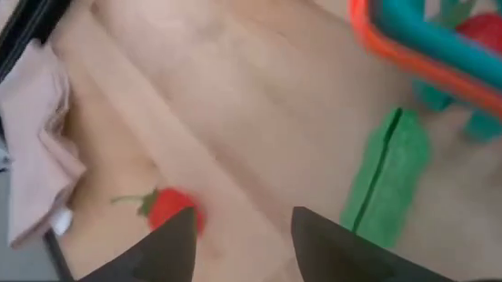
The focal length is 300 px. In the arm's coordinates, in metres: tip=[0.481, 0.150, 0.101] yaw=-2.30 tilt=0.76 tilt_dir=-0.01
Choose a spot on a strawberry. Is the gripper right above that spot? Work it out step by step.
Strawberry: pixel (484, 28)
Where the gripper would land: (320, 217)
Error right in the picture ≈ 0.092 m
Error up in the picture ≈ 0.093 m
Picture right, in the arm's axes = (cos(yaw), sin(yaw)) = (cos(-2.30), sin(-2.30)) = (-0.666, -0.746)
Picture up, in the arm's axes = (-sin(yaw), cos(yaw)) = (0.746, -0.666)
Move = error right · picture right + error up · picture up = 0.092 · (-0.666, -0.746) + 0.093 · (0.746, -0.666) = (0.008, -0.131) m
New position = tip + move = (0.481, 0.150) + (0.008, -0.131) = (0.489, 0.019) m
Length of the move = √(0.008² + (-0.131)²) = 0.131 m
Lined up (within 0.02 m)? 0.131 ≥ 0.02, so no
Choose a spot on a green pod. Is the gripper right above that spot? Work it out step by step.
Green pod: pixel (397, 151)
Where the gripper would land: (320, 217)
Error right in the picture ≈ 0.049 m
Error up in the picture ≈ 0.036 m
Picture right, in the arm's axes = (cos(yaw), sin(yaw)) = (cos(-2.30), sin(-2.30)) = (-0.666, -0.746)
Picture up, in the arm's axes = (-sin(yaw), cos(yaw)) = (0.746, -0.666)
Move = error right · picture right + error up · picture up = 0.049 · (-0.666, -0.746) + 0.036 · (0.746, -0.666) = (-0.006, -0.061) m
New position = tip + move = (0.481, 0.150) + (-0.006, -0.061) = (0.475, 0.089) m
Length of the move = √((-0.006)² + (-0.061)²) = 0.061 m
Lined up (within 0.02 m)? 0.061 ≥ 0.02, so no
